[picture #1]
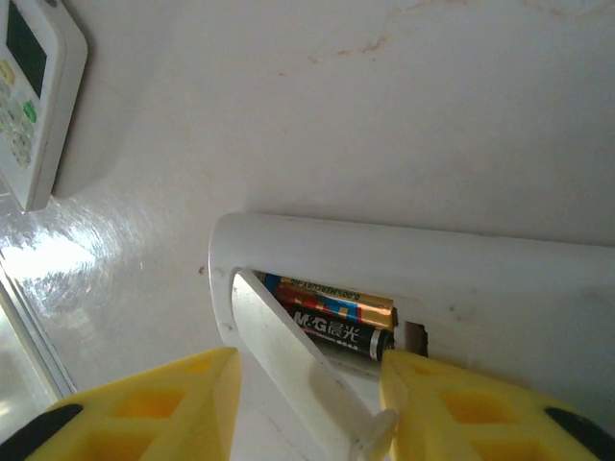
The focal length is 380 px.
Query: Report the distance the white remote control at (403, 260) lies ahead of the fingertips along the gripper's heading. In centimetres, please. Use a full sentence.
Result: Depth-wise, along the approach, the white remote control at (403, 260) lies in front of the fingers by 0.5 centimeters.
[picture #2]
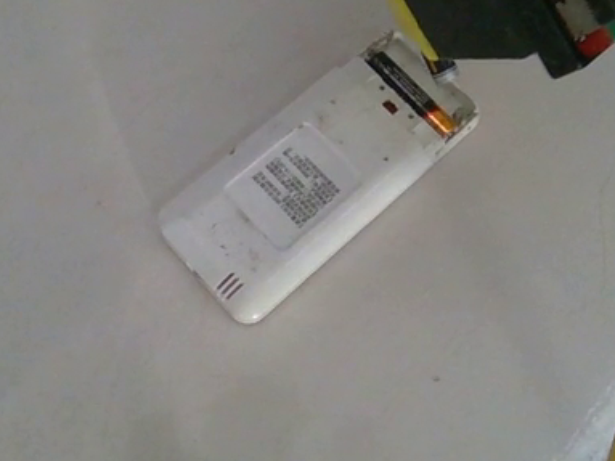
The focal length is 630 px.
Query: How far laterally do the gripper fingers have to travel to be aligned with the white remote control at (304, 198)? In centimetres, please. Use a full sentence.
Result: The lateral shift required before the jaws line up with the white remote control at (304, 198) is 0.6 centimeters to the right.
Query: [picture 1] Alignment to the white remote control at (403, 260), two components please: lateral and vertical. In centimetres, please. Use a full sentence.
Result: Pointing the fingers straight at the white remote control at (403, 260) calls for a shift of 2.1 centimeters to the right and 2.7 centimeters up.
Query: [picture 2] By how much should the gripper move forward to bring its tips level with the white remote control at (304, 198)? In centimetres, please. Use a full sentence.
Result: The gripper's remaining advance to be level with the white remote control at (304, 198) is 13.7 centimeters.
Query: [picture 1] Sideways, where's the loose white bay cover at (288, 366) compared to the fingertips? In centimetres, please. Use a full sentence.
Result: The TCP must translate sideways to align with the loose white bay cover at (288, 366), by 0.6 centimeters to the left.
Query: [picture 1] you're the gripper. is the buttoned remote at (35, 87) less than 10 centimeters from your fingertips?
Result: no
